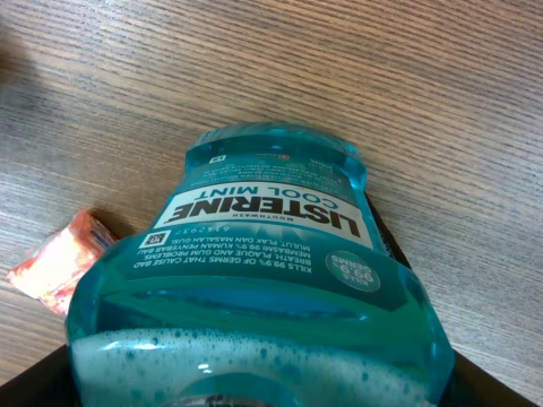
[request] Depth estimate for pixel (343, 311), please. Reply in plain English.
[reply] Seen from the camera, pixel (343, 311) lies at a depth of 0.063 m.
[request] distance camera pixel (106, 219)
Reply in plain English.
[reply] From the viewpoint of this photo, pixel (106, 219) is 0.204 m away.
[request] I want to know how far pixel (447, 310) is from the camera. Reply in plain English.
[reply] In this image, the depth of pixel (447, 310) is roughly 0.216 m.
[request] Estimate depth: pixel (372, 280). Reply in plain English.
[reply] The estimated depth of pixel (372, 280) from the camera is 0.072 m.
[request] In three-dimensional space, how far apart are pixel (106, 219) and pixel (169, 57)? Reply in plain English.
[reply] The real-world distance between pixel (106, 219) and pixel (169, 57) is approximately 0.097 m.
[request] If I'm looking through this camera, how far away is pixel (169, 57)? Reply in plain English.
[reply] From where the picture was taken, pixel (169, 57) is about 0.165 m away.
[request] What's the straight distance from pixel (447, 310) over to pixel (396, 136)? Reply in plain English.
[reply] The vector from pixel (447, 310) to pixel (396, 136) has a length of 0.112 m.
[request] pixel (396, 136) further than 0.3 m from cam
[reply] No
